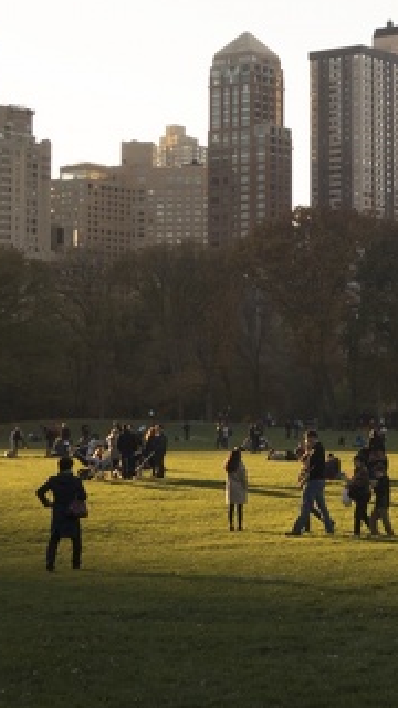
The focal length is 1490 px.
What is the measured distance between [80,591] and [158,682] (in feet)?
22.9

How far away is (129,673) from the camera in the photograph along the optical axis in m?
15.2

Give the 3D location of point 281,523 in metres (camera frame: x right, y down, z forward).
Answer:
(1.74, 3.55, 31.65)

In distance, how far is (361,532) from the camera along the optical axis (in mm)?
28784

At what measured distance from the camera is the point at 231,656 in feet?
52.9

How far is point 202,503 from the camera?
122 feet

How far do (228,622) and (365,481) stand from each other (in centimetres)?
1041

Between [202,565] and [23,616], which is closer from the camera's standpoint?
[23,616]

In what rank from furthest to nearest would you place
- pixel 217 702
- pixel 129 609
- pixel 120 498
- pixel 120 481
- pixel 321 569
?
pixel 120 481 → pixel 120 498 → pixel 321 569 → pixel 129 609 → pixel 217 702

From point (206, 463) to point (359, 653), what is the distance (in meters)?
40.3

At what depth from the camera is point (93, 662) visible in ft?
52.1

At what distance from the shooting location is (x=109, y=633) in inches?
696

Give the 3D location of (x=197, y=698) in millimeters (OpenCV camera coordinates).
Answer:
(-10, 3169, 14032)

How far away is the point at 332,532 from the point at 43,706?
15.4 meters

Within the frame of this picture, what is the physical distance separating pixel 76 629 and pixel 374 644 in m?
3.69

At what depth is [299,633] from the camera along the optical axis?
57.2ft

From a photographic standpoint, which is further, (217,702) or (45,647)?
(45,647)

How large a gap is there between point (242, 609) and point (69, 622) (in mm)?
2276

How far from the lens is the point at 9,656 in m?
16.4

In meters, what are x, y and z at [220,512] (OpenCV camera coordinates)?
(0.48, 3.60, 34.34)

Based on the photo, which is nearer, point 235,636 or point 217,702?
point 217,702

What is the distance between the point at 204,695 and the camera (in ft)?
46.3

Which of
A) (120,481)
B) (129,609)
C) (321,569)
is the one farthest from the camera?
(120,481)
